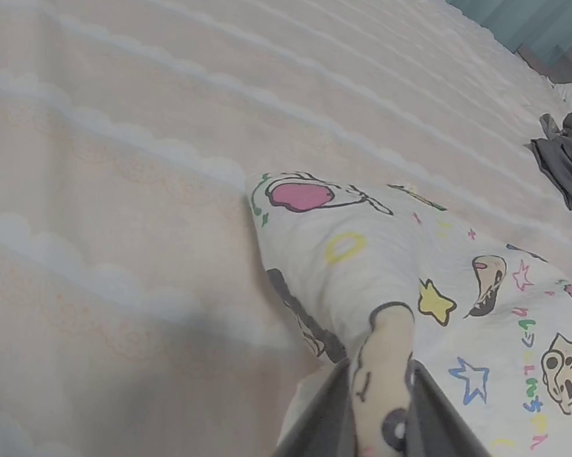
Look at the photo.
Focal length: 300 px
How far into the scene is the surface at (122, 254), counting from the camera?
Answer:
13.7cm
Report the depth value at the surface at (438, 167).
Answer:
25.1cm
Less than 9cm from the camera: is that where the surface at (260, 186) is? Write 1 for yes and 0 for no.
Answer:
0
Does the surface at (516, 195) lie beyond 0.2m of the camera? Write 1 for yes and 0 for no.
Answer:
1
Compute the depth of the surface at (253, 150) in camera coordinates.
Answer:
18.9cm
